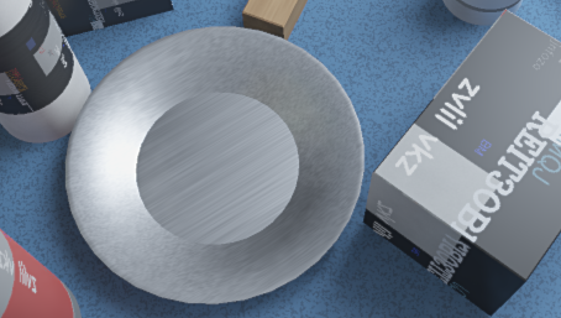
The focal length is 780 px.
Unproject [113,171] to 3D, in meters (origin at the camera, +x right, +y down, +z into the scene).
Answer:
(-0.100, 0.007, 0.466)

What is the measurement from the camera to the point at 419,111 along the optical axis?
0.485m

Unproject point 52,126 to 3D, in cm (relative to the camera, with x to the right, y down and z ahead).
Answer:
(-13.8, -1.9, 47.2)

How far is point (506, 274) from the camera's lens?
37.2 cm

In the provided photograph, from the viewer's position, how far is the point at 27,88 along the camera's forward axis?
0.427 m

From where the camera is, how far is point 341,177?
0.452 metres

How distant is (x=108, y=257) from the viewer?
434 millimetres

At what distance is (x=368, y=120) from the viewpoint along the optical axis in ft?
1.588

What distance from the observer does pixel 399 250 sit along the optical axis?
45.1 cm

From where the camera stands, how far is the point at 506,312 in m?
0.436

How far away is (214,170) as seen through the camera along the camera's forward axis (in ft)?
1.543

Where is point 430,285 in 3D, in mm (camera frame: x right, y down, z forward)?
(84, 71, 443)
